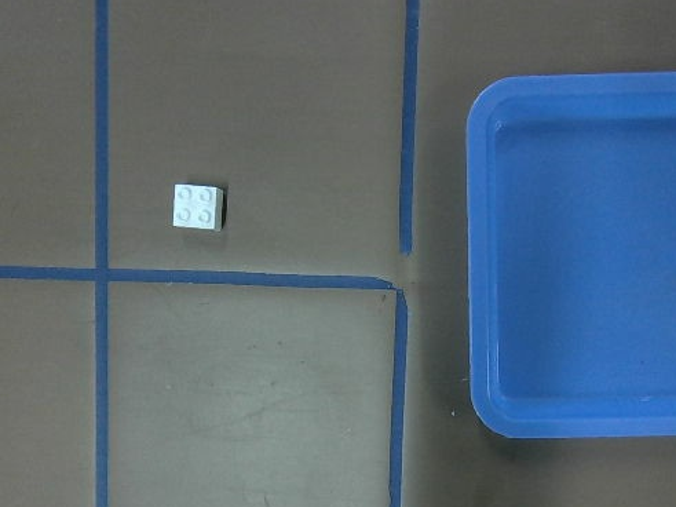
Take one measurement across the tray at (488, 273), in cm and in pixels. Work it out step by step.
Physical size ≈ 26.4 cm
Edge pixels: (645, 73), (651, 435)
Apparent size = √((651 − 645)² + (435 − 73)²) = 362 px
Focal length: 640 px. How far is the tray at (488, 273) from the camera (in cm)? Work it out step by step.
Distance = focal length × physical size / apparent size = 640 × 26.4 / 362 = 46.7 cm
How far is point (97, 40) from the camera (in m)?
0.495
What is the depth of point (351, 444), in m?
0.517
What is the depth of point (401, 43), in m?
0.489
